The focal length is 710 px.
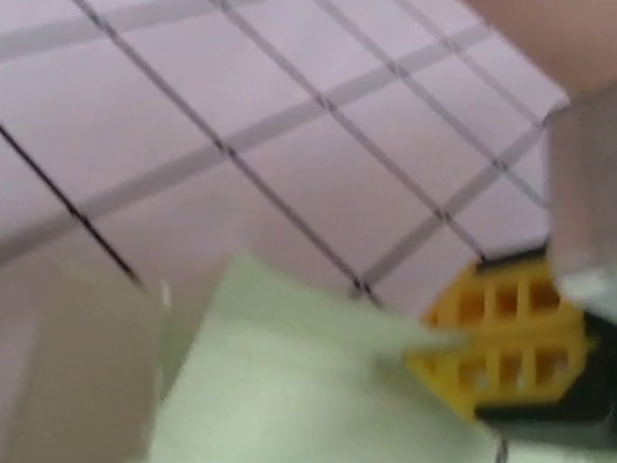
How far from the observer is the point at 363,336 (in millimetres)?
217

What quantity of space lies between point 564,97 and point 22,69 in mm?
479

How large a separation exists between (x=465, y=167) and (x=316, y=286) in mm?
186

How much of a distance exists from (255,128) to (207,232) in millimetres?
91

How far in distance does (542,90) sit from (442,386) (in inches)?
18.82

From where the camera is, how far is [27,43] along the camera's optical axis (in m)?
0.347

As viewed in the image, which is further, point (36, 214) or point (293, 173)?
point (293, 173)

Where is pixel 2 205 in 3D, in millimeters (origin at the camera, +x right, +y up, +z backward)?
(-124, 11, -279)

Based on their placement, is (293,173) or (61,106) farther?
(293,173)

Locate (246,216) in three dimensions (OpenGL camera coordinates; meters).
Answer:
(-0.031, 0.007, -0.347)

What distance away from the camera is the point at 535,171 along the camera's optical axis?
0.530 m

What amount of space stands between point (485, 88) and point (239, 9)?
219 mm

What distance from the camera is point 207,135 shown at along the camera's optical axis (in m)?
0.372

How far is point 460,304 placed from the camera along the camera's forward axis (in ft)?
0.726

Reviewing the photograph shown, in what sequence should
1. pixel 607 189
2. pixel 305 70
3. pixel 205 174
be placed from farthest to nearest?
1. pixel 305 70
2. pixel 205 174
3. pixel 607 189

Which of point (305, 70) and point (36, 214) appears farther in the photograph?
point (305, 70)

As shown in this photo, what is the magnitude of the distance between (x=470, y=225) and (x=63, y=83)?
24.9 cm

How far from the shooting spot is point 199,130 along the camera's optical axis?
0.370 metres

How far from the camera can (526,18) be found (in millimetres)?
712

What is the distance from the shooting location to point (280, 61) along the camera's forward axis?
0.453 meters

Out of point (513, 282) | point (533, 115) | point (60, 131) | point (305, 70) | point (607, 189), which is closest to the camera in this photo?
point (607, 189)

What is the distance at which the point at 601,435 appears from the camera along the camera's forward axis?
0.184 metres

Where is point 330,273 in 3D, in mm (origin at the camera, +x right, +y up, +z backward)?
(11, -21, -351)
